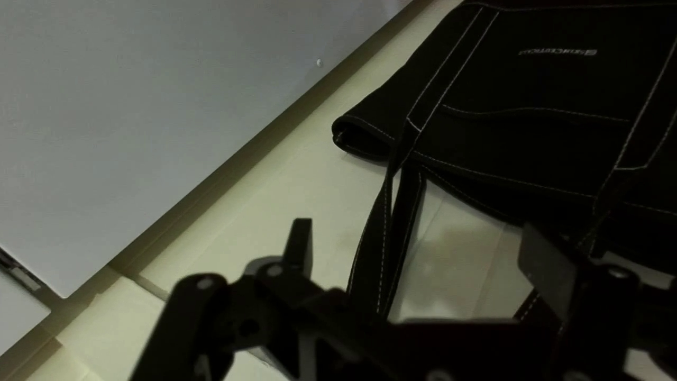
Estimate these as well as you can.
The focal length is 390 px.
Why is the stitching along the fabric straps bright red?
It isn't red; the stitching is whitish.

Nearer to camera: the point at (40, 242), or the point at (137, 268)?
The point at (40, 242)

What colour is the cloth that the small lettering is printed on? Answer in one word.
Black

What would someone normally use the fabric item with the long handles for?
It looks like a tote bag, normally used for carrying things around.

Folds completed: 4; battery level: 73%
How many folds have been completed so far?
4 folds

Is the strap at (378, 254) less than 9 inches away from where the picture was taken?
No

